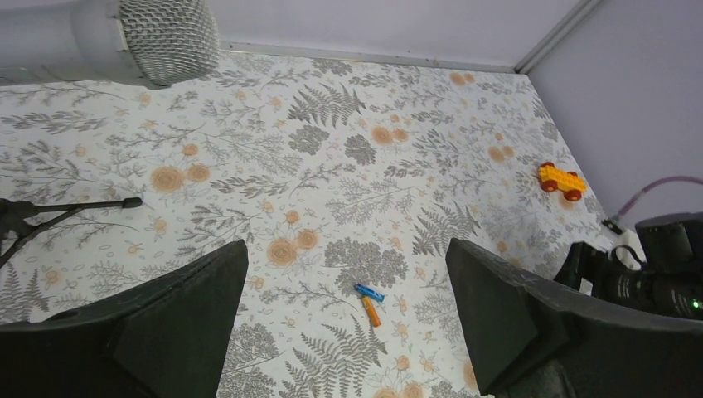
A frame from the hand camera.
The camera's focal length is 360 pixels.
Check whether the blue battery at (362, 289) lies right of the TCP. -> Yes.
Check whether the grey microphone at (128, 41) lies right of the TCP. -> No.
Check whether the black tripod at (16, 211) lies right of the TCP. -> No.
how far till the fingertips are even with the grey microphone at (128, 41)
In metres, please. -> 0.070
Tell me the along-axis distance from the gripper's tips to the black tripod at (16, 211). In metres, please. -> 0.130
